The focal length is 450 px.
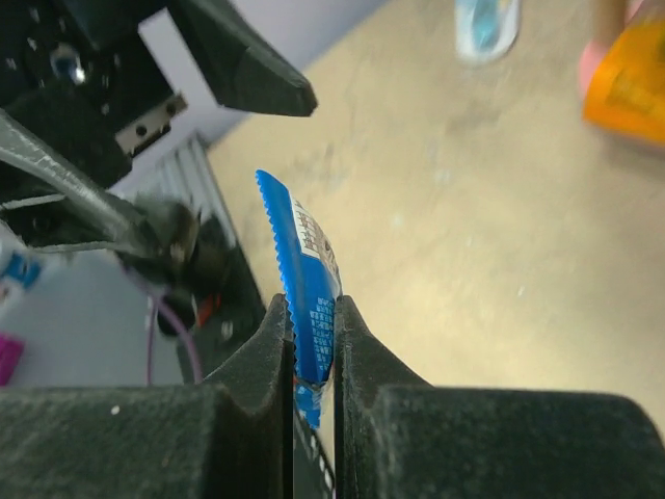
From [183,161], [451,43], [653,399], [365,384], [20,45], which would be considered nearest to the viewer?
[365,384]

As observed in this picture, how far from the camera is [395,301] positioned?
17.90 inches

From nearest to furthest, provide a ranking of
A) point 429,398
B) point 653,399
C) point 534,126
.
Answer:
point 429,398 → point 653,399 → point 534,126

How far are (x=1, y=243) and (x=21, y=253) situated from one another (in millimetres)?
38

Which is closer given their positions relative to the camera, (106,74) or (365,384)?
(365,384)

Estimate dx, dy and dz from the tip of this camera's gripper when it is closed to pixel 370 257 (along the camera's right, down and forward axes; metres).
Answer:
(0.046, -0.009, 0.342)

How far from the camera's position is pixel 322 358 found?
91mm

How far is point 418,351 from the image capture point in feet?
1.382

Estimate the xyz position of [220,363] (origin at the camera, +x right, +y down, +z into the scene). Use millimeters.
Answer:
(-129, 131, 515)

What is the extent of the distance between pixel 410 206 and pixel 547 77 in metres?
0.197

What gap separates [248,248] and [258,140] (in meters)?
0.185

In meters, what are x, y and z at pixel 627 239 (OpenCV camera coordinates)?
(0.245, -0.008, 0.379)

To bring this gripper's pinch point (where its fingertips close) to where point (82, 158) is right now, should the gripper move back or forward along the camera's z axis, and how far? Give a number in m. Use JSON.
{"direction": "forward", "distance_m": 0.049}

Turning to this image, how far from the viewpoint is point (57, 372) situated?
65.0 cm

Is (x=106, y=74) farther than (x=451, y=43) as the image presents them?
No

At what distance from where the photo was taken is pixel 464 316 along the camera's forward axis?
41.5 centimetres

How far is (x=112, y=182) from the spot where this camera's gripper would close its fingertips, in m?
0.127

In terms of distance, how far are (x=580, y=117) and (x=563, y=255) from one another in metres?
0.148

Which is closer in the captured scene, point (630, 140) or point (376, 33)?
point (630, 140)

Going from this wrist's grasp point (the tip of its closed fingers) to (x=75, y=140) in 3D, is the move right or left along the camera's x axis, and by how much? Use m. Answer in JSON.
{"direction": "left", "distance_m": 0.108}

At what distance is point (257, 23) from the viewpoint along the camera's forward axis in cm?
64.8

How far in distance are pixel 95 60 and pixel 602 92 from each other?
35.5cm

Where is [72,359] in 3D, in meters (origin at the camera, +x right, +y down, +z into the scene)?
(-0.383, 0.161, 0.645)

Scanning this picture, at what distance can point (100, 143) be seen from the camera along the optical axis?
0.203m

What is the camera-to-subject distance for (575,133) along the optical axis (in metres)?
0.442

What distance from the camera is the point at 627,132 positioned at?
0.366 m

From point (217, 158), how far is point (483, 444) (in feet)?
2.365
